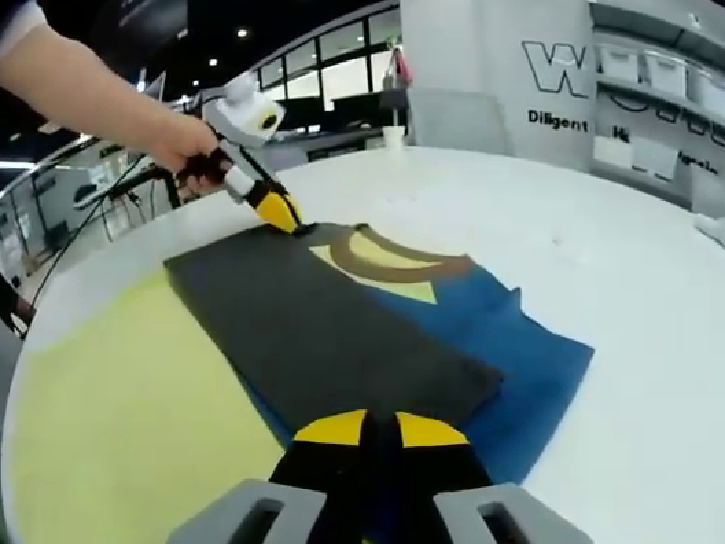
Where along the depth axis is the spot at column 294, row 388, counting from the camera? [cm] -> ~13.5cm
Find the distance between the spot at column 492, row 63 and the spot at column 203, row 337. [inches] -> ~103.5in
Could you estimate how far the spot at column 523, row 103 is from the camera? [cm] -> ~180.6cm
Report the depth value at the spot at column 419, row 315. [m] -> ~0.177m
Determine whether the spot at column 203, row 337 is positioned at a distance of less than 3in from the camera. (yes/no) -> no
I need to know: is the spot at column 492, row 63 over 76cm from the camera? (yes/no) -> yes
